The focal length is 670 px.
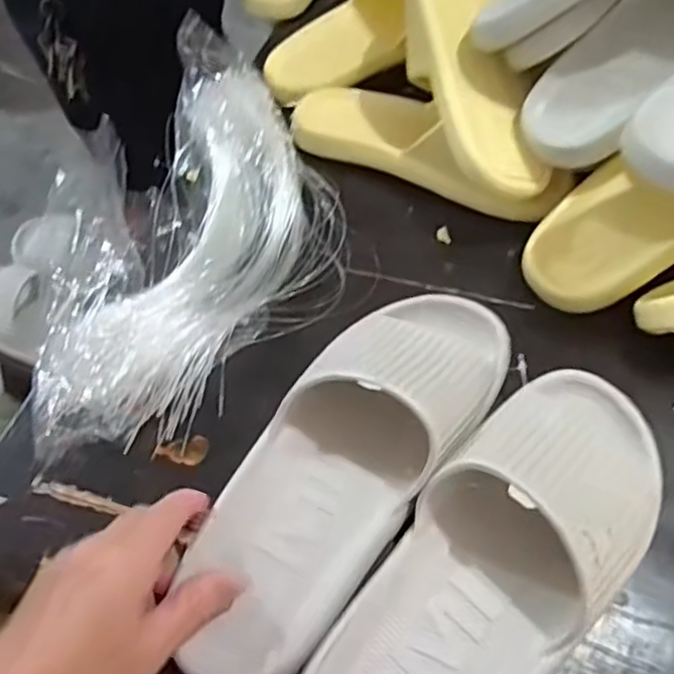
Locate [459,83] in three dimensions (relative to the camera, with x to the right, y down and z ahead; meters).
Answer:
(0.098, -0.202, 0.523)

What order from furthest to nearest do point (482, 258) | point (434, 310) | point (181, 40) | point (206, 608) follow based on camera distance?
1. point (181, 40)
2. point (482, 258)
3. point (434, 310)
4. point (206, 608)

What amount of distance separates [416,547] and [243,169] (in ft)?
1.122

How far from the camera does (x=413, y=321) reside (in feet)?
1.507

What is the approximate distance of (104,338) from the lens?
422mm

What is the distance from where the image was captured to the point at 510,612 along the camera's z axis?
0.357 metres

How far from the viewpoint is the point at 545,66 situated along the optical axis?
0.524 m

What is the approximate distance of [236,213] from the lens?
1.794 feet

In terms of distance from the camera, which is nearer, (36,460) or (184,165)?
(36,460)

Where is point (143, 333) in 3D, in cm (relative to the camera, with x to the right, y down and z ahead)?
(-12.6, -0.2, 43.6)

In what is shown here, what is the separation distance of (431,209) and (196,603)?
1.230ft

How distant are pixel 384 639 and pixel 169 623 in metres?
0.108

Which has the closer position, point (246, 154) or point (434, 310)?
point (434, 310)

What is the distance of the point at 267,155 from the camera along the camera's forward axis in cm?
55.4

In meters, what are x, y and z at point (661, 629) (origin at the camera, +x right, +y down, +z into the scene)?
(0.178, 0.160, 0.368)

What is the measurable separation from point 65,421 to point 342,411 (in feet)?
0.568

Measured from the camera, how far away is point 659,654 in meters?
0.362

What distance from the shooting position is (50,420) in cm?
42.0

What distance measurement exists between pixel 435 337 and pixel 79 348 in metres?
0.233

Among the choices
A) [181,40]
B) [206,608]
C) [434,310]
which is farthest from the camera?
[181,40]

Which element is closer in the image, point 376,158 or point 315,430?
point 315,430

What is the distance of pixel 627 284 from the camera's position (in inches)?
19.20

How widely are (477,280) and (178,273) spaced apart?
232 mm
